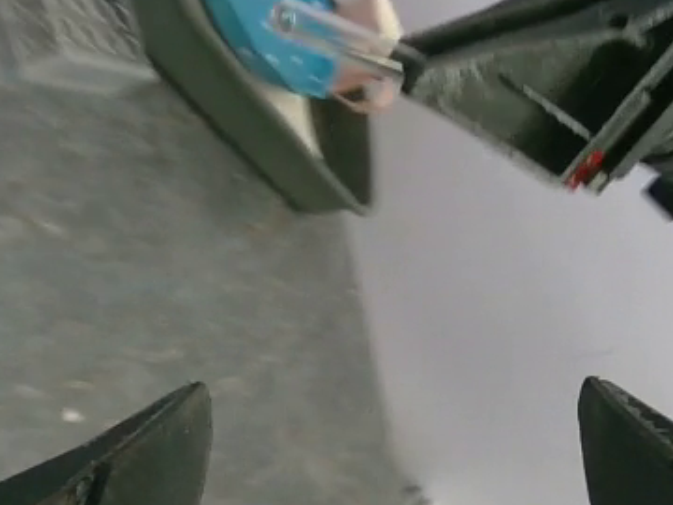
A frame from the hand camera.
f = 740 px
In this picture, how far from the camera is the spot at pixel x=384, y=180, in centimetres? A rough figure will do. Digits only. 86
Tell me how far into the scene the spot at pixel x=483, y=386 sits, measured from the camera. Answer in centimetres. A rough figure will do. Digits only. 81
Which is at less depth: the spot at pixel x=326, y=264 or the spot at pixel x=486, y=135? spot at pixel x=486, y=135
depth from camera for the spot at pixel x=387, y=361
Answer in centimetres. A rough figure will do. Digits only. 84
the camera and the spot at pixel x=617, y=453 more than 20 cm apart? nope
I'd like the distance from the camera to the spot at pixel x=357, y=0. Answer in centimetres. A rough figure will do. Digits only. 74
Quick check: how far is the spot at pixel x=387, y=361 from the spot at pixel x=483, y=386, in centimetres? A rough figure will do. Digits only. 11
